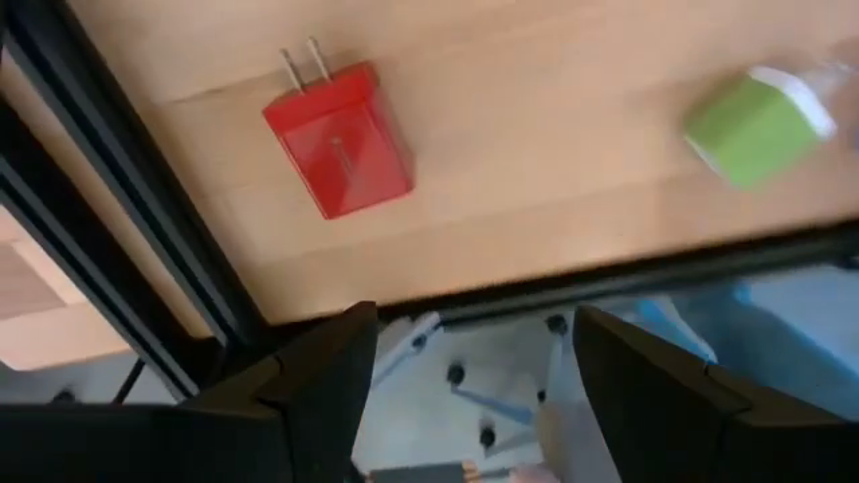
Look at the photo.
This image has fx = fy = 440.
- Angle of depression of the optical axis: 58 deg
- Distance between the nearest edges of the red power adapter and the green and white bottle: 12.3cm
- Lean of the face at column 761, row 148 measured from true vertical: 84 deg
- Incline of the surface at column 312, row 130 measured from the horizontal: 1 deg
